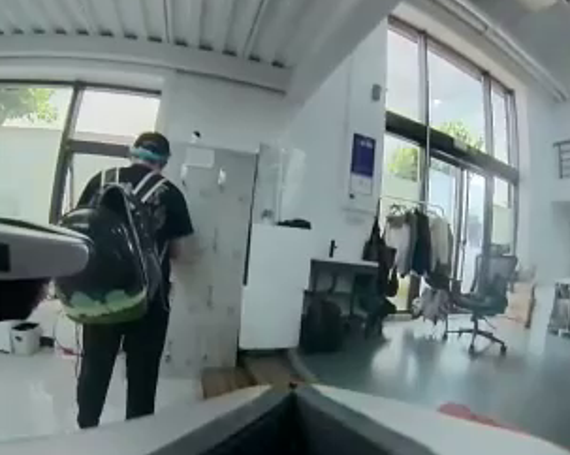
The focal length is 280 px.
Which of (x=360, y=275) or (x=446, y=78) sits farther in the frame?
(x=446, y=78)

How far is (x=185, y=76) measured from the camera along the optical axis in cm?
259.7

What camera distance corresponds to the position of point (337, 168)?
3059 millimetres

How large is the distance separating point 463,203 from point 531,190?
72.59 inches

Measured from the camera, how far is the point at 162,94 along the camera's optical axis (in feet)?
8.32

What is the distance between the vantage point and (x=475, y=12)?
3.37 meters

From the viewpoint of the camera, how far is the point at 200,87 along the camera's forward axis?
264.4 centimetres

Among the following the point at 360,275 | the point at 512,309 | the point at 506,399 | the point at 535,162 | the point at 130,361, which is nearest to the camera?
the point at 130,361

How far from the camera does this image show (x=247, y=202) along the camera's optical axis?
2320 millimetres

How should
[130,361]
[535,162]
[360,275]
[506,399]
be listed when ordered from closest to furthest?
1. [130,361]
2. [506,399]
3. [360,275]
4. [535,162]

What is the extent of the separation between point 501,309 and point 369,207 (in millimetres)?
1860

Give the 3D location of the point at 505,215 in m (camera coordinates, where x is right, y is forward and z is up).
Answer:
(4.181, 4.553, 0.276)

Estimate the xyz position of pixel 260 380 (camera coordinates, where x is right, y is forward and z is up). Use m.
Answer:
(-0.181, 1.855, -1.092)

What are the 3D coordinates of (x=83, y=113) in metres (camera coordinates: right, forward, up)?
(-2.125, 2.555, 1.218)

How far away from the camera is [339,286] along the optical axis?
2.94 metres

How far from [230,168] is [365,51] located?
2.44m

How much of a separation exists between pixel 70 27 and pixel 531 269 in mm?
6731

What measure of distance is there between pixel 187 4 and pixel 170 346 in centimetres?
276.3

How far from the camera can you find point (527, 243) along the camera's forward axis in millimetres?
4311

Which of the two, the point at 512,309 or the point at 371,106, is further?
the point at 512,309

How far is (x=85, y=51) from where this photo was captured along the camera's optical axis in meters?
2.18

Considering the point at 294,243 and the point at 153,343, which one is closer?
the point at 153,343

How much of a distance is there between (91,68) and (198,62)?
108.0 centimetres
